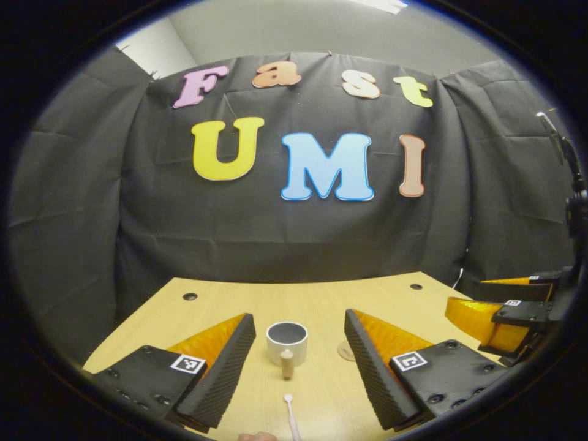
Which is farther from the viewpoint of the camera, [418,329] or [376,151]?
[376,151]

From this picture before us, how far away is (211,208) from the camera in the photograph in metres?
0.75

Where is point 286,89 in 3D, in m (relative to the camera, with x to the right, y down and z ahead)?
(-0.030, -0.627, 0.655)

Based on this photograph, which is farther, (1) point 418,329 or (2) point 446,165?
(2) point 446,165

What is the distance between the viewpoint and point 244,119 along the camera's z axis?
67.9 cm

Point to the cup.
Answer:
(287, 342)

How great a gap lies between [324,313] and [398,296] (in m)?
0.30

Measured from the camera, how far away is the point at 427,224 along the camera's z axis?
74.5 cm

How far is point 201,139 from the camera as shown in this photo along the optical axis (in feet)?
2.26

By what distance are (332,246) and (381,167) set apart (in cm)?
42.0

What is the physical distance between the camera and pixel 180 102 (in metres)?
0.64

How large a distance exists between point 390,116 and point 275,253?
845mm

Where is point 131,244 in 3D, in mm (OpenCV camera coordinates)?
(-850, 135, 762)

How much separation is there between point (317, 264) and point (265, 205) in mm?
343

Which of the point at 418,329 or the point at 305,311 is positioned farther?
the point at 305,311

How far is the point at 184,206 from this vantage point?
0.74 meters

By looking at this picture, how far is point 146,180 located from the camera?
0.72m

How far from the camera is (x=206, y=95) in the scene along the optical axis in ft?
2.16
